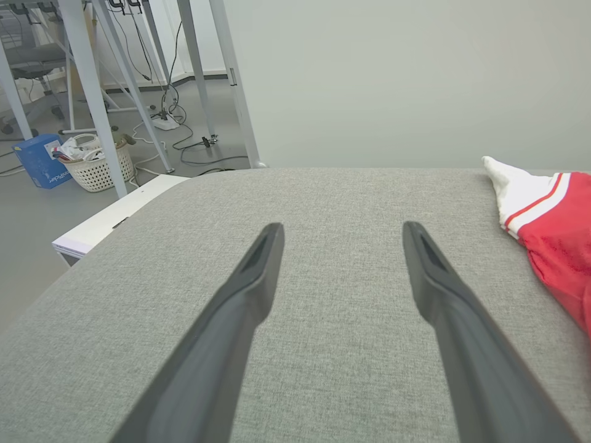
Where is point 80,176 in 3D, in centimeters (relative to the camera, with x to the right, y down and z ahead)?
(-84.1, -18.0, 125.5)

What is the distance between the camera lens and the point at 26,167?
54.05 inches

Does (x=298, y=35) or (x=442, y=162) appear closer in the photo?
(x=298, y=35)

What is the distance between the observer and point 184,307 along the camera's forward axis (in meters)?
0.247

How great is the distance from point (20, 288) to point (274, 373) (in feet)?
3.402

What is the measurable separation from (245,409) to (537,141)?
0.628 metres

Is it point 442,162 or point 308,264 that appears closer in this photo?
point 308,264

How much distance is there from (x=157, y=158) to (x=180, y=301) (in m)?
1.392

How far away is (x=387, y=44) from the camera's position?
1.609 ft

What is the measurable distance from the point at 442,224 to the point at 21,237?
54.67 inches

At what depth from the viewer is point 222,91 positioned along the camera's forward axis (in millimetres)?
2527

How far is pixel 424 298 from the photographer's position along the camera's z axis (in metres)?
0.080

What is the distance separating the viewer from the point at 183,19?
126.1 cm

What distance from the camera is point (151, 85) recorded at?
8.729ft

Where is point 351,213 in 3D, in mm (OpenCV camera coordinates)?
(57, -8, 304)

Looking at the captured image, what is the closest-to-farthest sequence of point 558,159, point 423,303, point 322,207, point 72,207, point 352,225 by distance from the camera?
point 423,303 < point 352,225 < point 322,207 < point 558,159 < point 72,207

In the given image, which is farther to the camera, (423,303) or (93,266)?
(93,266)

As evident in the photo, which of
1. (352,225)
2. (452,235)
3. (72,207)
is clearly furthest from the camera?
(72,207)

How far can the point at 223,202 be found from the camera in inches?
14.70

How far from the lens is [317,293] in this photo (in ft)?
0.753

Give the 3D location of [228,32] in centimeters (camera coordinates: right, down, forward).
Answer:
(-12.7, -35.9, 56.8)

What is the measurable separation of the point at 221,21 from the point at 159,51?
195.7cm

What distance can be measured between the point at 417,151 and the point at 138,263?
0.521 meters
